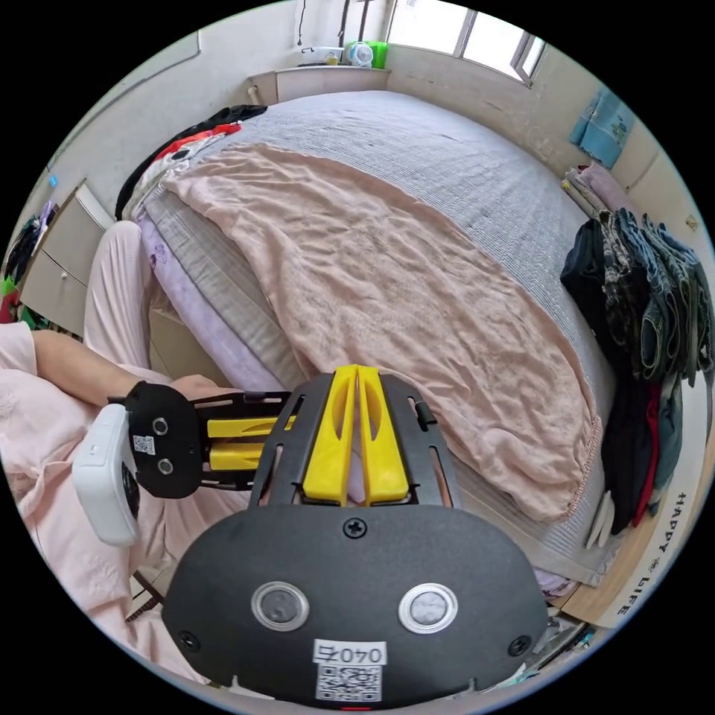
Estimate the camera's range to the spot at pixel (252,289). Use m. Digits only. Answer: 0.246
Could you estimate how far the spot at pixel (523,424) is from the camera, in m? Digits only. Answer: 0.205
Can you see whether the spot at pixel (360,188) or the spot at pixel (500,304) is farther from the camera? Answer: spot at pixel (360,188)
